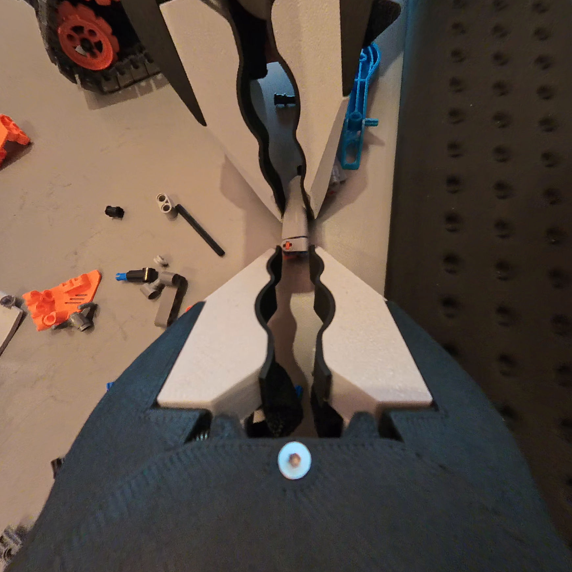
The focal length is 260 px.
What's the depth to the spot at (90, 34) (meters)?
0.186
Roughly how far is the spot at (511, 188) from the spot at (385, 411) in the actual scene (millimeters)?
139
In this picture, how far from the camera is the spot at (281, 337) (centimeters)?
15.1
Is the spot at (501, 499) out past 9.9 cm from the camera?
No
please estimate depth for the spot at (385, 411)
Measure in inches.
2.4
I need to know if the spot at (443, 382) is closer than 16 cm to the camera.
Yes
